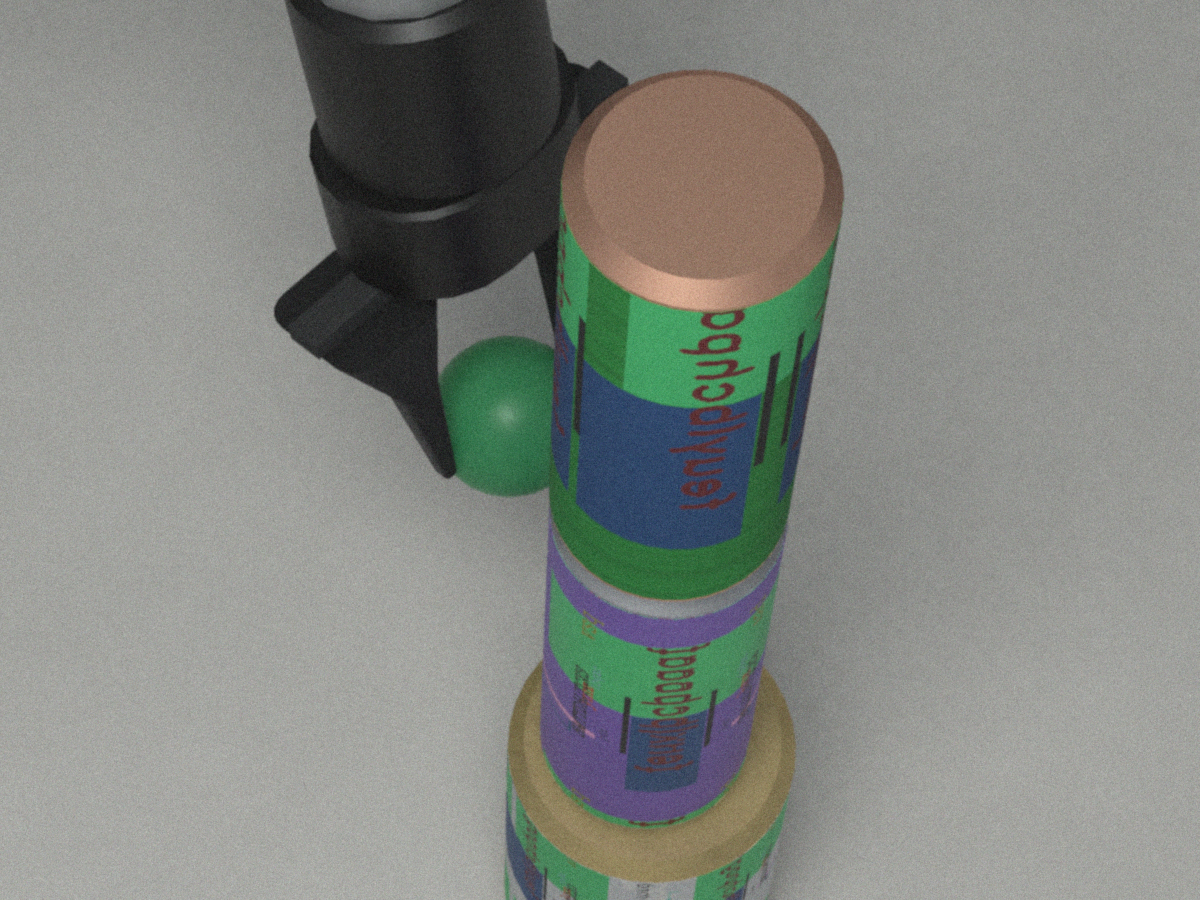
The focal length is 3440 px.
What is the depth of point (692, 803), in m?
0.854
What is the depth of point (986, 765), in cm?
99.8
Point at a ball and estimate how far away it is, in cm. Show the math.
Pixel: (500, 414)
Edge pixels: (491, 494), (497, 336)
Size in pixels = √((497 − 491)² + (494 − 336)²) = 158 px
Actual size ≈ 4.1 cm
Depth = focal length × actual size ÷ size in pixels = 3440 × 4.1 ÷ 158 = 89.3 cm
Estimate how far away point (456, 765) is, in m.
0.992
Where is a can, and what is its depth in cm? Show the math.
Pixel: (687, 328)
Edge pixels: (556, 313), (816, 357)
Size in pixels = √((816 − 556)² + (357 − 313)²) = 264 px
Actual size ≈ 5.2 cm
Depth = focal length × actual size ÷ size in pixels = 3440 × 5.2 ÷ 264 = 67.8 cm
